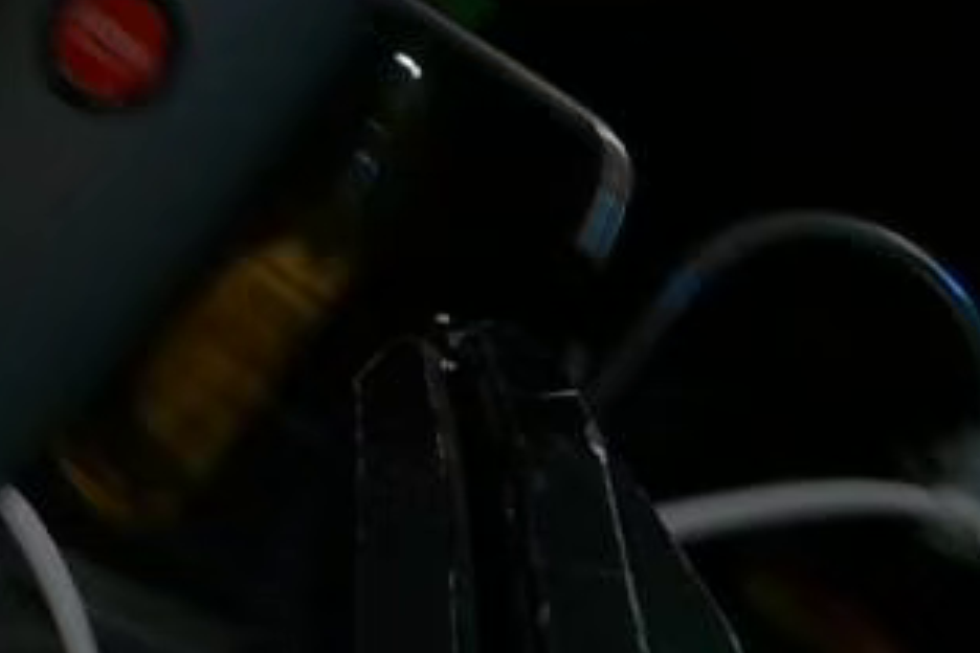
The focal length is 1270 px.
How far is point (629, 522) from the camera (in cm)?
7.8
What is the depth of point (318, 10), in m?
0.471
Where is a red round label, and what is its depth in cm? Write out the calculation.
Position in the image: (114, 32)
Opposite edges: (51, 40), (171, 40)
Size in pixels = 171 − 51 = 120 px
True size ≈ 4.2 cm
Distance = focal length × true size / size in pixels = 1270 × 4.2 / 120 = 44.5 cm
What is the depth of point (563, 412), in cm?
8.7
